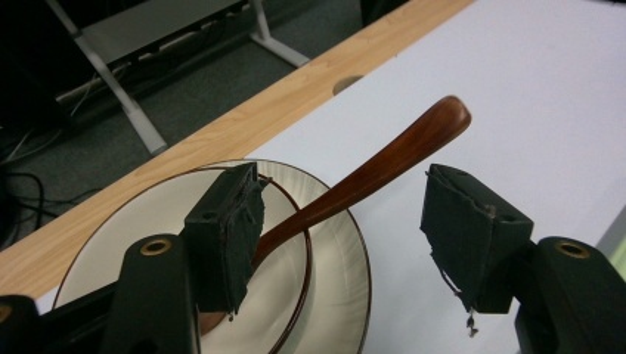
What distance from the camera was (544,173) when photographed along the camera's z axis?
22.3 cm

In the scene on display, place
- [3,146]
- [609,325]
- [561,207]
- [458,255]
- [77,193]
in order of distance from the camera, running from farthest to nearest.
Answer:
1. [3,146]
2. [77,193]
3. [561,207]
4. [458,255]
5. [609,325]

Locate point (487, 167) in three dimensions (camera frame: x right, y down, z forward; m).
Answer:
(0.128, -0.007, 0.234)

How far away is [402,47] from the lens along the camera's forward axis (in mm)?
389

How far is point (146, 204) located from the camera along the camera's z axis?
0.556 feet

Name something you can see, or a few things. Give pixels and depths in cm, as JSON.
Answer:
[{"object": "cup", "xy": [146, 214], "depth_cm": 16.9}, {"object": "brown wooden spoon", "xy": [399, 148], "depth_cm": 11.8}, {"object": "saucer", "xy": [335, 272], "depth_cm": 17.8}]

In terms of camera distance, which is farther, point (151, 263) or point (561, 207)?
point (561, 207)

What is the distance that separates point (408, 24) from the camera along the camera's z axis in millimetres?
423

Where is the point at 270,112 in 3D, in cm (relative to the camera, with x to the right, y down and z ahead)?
(-4.6, -7.0, 34.8)

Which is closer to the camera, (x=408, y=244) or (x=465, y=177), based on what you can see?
(x=465, y=177)

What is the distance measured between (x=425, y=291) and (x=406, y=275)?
1.4 cm

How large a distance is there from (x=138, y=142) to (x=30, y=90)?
15.32 inches

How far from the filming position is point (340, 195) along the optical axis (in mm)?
129

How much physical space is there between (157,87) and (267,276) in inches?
67.96

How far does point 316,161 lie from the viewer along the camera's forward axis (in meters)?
0.26

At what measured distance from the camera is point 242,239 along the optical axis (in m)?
0.09

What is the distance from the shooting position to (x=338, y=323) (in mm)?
162

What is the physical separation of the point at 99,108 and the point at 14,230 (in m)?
0.69
